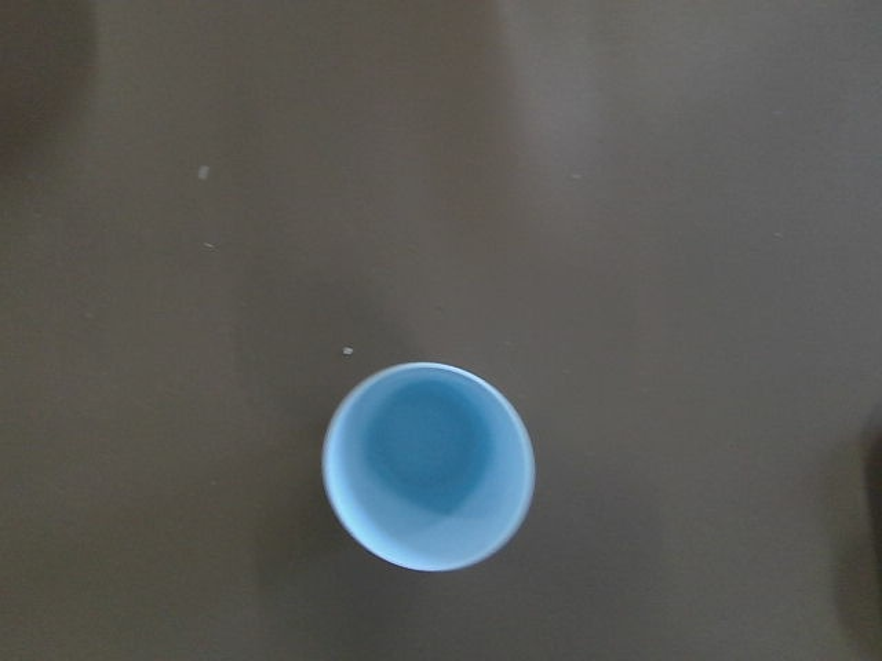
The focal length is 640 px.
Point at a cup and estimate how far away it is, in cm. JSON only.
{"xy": [427, 457], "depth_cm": 28.8}
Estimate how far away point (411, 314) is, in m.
0.306
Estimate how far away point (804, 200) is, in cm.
30.9
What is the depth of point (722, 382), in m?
0.305
